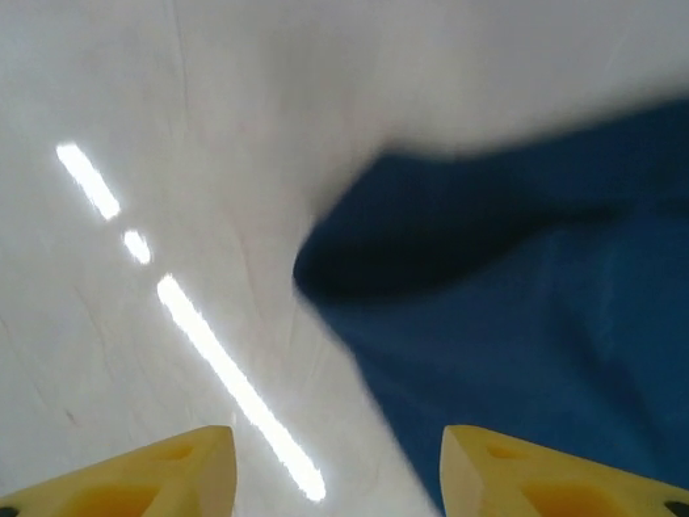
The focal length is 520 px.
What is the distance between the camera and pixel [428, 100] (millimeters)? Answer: 145 millimeters.
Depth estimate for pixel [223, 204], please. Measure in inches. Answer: 6.0 inches.
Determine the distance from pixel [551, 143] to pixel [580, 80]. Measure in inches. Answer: 0.7 inches.
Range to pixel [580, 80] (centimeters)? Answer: 14.5 centimeters.
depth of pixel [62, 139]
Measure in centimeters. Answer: 14.4 centimeters.
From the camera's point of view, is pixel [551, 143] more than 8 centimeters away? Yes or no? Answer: Yes.
